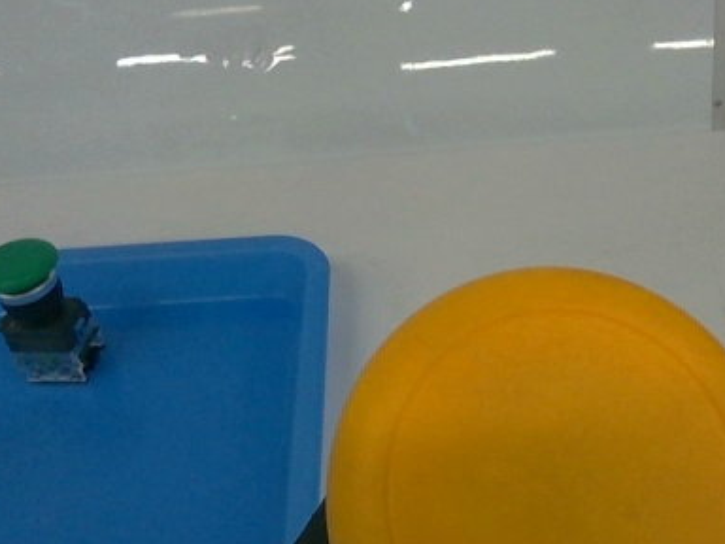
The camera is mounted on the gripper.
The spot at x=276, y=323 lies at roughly 18 in from the camera.
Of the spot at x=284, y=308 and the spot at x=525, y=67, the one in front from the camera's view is the spot at x=284, y=308.
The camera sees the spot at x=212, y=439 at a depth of 15 in.
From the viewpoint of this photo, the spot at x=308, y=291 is 17 in away.
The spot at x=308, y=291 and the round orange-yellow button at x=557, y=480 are 14 in apart.
